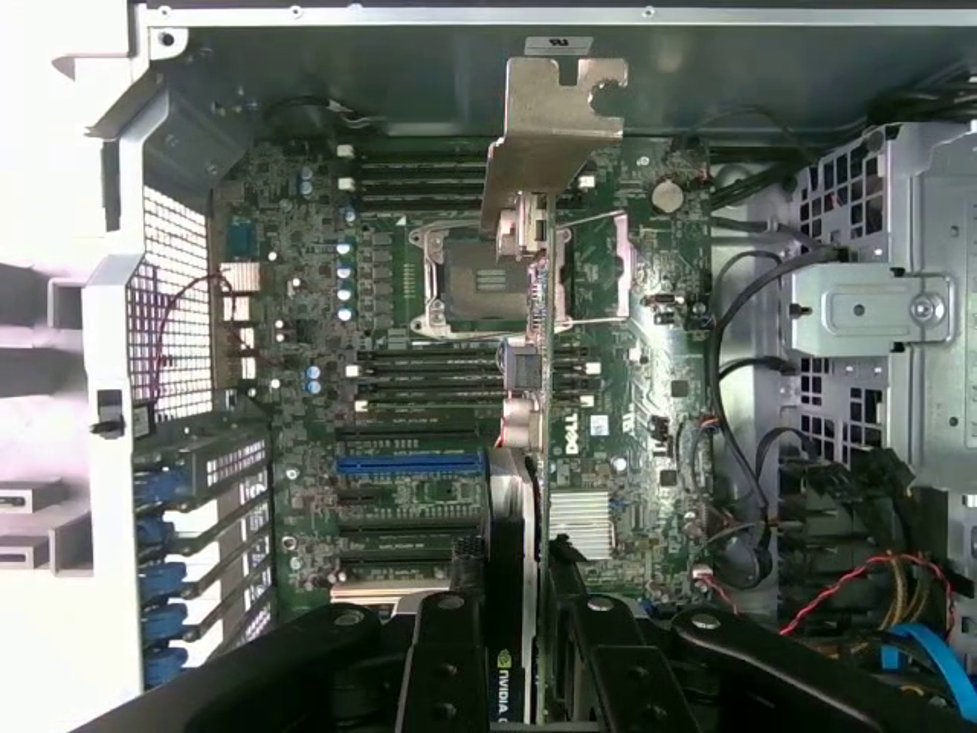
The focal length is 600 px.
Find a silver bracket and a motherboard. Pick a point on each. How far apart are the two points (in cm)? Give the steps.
Silver bracket: pixel (857, 309), depth ≈ 31.0 cm
Motherboard: pixel (382, 319), depth ≈ 38.0 cm
Gap across the image ≈ 25.9 cm
Depth gap = 38.0 - 31.0 = 7.0 cm
Total distance = sqrt(gap across the image^2 + depth gap^2) = sqrt(25.9^2 + 7.0^2) = 26.8 cm
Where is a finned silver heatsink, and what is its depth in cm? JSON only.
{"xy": [577, 512], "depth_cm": 38.7}
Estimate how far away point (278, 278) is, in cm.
38.0
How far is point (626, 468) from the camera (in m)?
0.390
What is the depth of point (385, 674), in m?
0.095
